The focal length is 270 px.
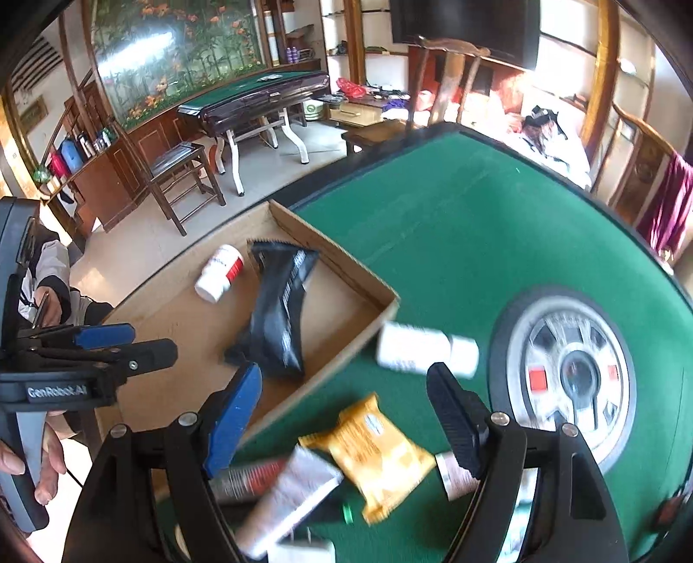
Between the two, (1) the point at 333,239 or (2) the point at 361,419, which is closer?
(2) the point at 361,419

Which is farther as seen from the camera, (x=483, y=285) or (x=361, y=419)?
(x=483, y=285)

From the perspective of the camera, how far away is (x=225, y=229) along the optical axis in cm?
28.8

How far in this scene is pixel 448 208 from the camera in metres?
0.333

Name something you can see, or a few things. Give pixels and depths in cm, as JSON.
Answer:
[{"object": "yellow snack packet", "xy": [373, 451], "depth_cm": 15.6}, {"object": "grey tube", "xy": [290, 498], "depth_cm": 13.9}]

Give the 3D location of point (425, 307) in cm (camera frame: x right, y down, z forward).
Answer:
(7.9, 1.8, 24.9)

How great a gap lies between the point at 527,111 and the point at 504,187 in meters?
1.764

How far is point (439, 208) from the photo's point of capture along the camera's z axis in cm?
33.4

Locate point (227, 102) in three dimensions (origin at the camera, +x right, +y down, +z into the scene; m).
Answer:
(-0.635, -1.018, 1.095)

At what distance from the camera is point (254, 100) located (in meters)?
1.190

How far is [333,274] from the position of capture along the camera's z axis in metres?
0.279

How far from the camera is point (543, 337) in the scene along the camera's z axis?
21.3 centimetres

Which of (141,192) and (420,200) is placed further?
(141,192)

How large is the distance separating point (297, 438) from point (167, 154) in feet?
6.543

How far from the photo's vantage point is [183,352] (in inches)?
9.23

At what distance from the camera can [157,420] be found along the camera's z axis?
0.190 meters

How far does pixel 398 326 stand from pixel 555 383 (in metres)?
0.174

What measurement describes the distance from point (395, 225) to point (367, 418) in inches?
9.02
